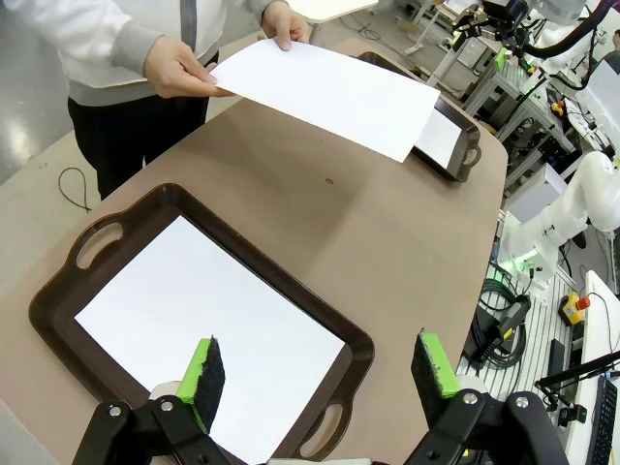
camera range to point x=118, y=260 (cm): 42
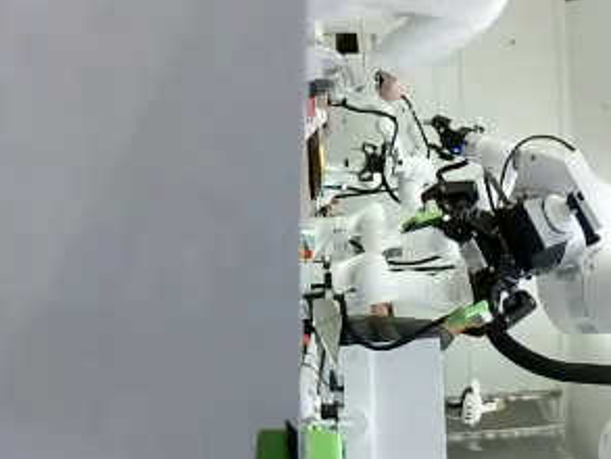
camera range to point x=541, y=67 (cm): 520
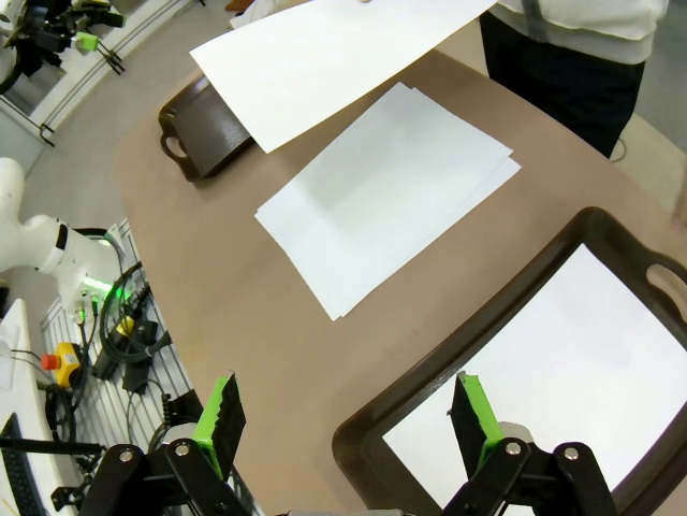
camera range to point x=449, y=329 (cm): 39
